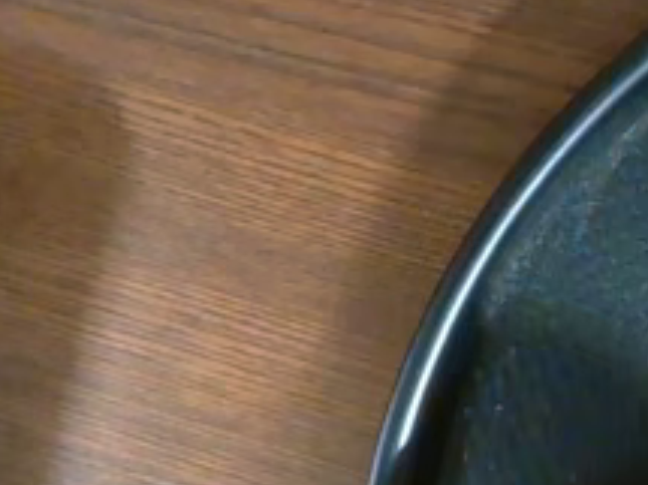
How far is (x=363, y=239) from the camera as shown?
0.809 ft

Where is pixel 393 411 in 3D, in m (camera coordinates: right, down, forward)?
(0.017, 0.039, 0.229)

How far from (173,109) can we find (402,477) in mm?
106

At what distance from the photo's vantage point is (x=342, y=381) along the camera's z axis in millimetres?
254

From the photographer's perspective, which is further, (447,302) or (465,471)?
(465,471)

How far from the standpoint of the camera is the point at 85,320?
262 mm

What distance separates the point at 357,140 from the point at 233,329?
0.191 ft

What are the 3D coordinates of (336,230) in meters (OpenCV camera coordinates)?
(0.004, -0.003, 0.247)

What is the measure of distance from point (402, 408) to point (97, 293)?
86 mm

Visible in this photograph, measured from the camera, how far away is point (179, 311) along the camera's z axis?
10.13 inches

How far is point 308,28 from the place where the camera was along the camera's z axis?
0.787ft

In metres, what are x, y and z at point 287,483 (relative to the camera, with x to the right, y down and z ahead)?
(-0.009, 0.062, 0.260)

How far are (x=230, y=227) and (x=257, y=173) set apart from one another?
0.016 m

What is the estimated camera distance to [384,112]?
24.0cm

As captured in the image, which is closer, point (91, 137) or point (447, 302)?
point (447, 302)

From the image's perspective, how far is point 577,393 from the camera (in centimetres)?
24.1

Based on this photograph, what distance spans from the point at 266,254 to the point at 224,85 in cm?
4.4

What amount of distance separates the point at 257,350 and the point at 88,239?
52mm

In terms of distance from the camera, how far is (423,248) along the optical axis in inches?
9.62

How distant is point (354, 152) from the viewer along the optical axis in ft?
0.798
